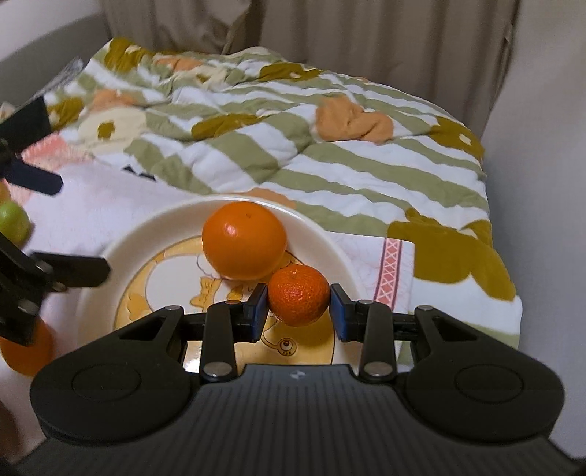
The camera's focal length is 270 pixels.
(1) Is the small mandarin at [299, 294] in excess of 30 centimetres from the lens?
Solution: nope
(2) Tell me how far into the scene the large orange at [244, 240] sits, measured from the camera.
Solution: 17.4 centimetres
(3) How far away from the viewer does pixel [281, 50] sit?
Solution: 111.4 centimetres
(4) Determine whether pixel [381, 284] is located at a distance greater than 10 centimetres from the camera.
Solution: yep
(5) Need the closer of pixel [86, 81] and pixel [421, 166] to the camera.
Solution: pixel [421, 166]
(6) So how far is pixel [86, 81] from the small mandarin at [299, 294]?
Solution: 130.1 centimetres
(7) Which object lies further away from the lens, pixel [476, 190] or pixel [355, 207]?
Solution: pixel [476, 190]
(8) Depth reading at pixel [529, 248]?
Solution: 50.7 centimetres
